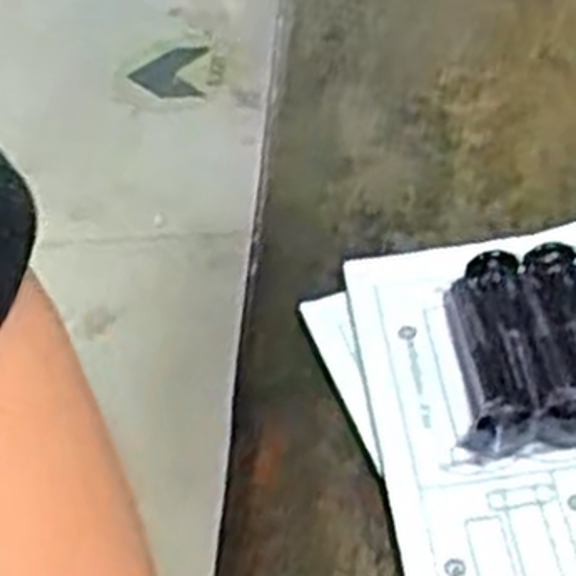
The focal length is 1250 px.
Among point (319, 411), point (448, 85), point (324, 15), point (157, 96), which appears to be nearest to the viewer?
point (319, 411)

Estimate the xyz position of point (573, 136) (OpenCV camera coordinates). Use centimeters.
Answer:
(11.4, -6.1, 49.7)

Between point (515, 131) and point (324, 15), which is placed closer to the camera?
point (515, 131)

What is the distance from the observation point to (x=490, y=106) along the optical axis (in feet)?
1.697

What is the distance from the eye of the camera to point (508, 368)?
1.305 feet

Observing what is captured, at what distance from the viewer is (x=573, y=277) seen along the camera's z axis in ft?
1.372

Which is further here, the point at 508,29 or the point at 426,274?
the point at 508,29

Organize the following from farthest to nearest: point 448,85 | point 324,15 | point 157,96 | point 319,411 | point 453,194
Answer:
point 157,96, point 324,15, point 448,85, point 453,194, point 319,411

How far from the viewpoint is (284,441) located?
40.8cm

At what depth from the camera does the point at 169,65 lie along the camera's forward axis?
1.851 meters

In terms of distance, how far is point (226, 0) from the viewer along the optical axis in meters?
1.943

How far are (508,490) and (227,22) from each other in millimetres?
1571

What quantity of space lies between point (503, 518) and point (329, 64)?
0.850 ft

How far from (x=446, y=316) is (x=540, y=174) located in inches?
3.71

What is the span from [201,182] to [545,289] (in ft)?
4.208

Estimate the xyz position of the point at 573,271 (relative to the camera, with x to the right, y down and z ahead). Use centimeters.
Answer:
(9.6, -0.6, 41.9)

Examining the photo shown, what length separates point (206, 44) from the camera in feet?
6.072

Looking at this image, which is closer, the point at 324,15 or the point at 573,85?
the point at 573,85

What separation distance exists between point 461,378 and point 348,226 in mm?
96

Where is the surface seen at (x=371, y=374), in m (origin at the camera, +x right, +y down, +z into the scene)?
(0.028, 0.029, 0.418)

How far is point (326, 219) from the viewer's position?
479 millimetres

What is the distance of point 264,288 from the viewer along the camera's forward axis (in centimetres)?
45.6

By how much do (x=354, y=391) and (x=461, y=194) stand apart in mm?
107
